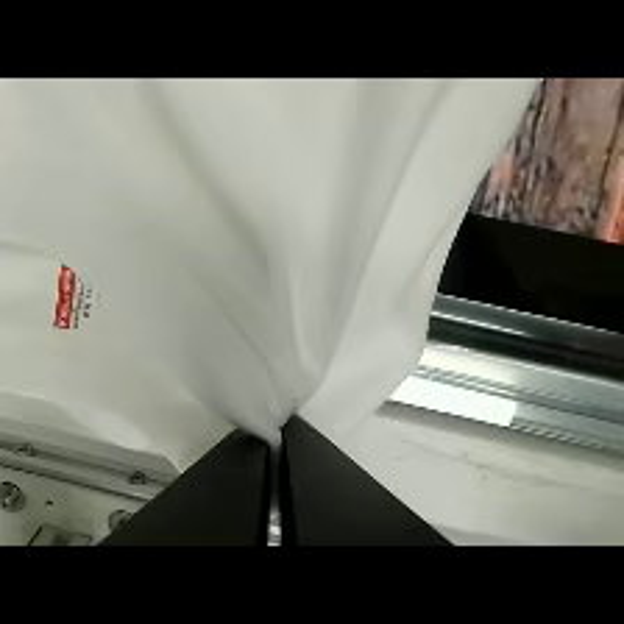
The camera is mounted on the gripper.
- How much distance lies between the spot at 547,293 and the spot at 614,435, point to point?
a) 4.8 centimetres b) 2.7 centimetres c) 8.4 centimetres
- c)
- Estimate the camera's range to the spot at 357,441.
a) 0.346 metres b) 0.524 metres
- a)
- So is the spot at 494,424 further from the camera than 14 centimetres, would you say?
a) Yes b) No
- a)
